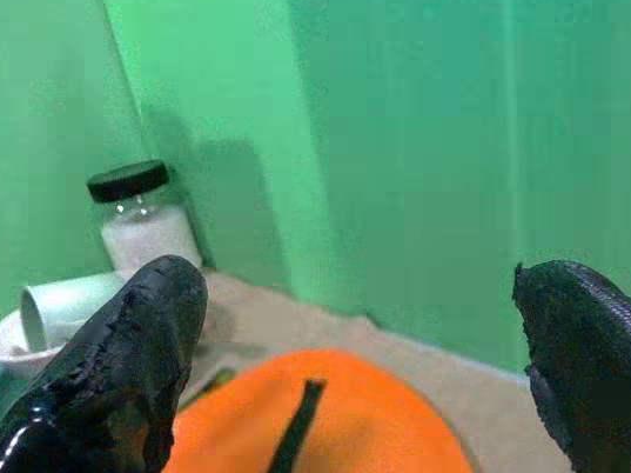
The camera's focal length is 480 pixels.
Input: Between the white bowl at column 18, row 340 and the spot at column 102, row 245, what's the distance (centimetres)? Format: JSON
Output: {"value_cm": 22.0}
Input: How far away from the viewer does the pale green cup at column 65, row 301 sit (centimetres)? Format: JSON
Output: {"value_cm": 41.8}
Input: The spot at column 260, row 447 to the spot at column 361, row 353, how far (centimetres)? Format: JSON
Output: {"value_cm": 11.7}
